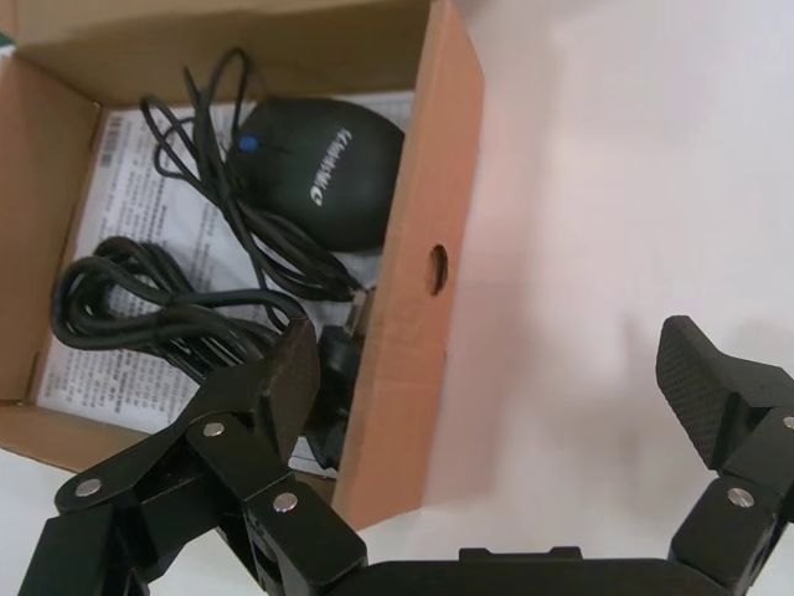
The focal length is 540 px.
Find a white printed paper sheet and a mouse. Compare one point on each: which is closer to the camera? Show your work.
White printed paper sheet: at (120, 388), depth ≈ 25.9 cm
Mouse: at (314, 154), depth ≈ 19.9 cm
Depths: 19.9 < 25.9
Closer to the camera: mouse
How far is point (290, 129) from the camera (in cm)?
20.6
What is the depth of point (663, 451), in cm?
18.0
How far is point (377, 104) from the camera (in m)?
0.235
